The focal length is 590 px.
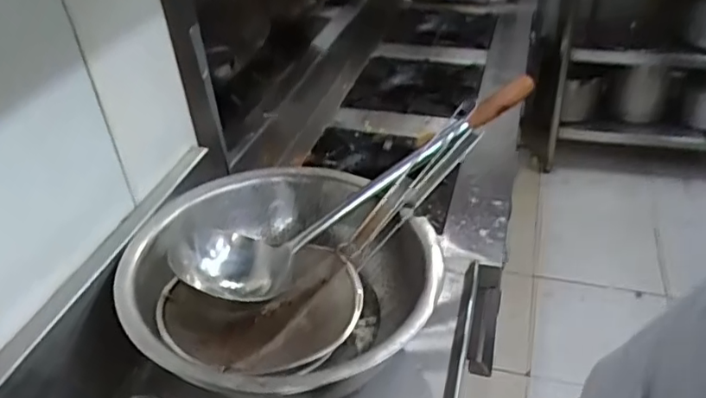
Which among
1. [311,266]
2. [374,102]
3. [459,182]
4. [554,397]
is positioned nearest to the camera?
[311,266]

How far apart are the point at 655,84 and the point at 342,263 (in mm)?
1725

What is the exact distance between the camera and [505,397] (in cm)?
156.6

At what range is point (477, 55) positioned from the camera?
60.30 inches

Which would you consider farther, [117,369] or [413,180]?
[413,180]

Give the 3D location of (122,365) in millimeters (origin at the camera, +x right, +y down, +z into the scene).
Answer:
(-259, 187, 663)

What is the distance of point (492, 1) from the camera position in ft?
5.88

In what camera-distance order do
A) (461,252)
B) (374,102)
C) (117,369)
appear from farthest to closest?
(374,102) > (461,252) > (117,369)

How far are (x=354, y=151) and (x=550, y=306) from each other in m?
0.90

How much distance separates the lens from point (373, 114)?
1354 millimetres

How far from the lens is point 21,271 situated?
0.68 metres

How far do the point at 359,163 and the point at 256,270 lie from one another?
589mm

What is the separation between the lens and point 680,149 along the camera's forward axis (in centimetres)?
212.5

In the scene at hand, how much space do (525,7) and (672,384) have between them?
1731 mm

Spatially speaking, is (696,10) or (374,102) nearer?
(374,102)

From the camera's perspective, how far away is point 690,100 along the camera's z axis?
2058mm

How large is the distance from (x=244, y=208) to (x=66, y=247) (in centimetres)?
22.5

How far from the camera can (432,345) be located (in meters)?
0.73

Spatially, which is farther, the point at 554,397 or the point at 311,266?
the point at 554,397

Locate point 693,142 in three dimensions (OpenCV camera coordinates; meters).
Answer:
(1.224, -0.203, 2.113)

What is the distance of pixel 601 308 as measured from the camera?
1.75m

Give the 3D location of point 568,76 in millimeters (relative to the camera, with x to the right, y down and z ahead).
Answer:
(792, -450, 2163)

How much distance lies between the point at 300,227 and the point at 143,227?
202 mm
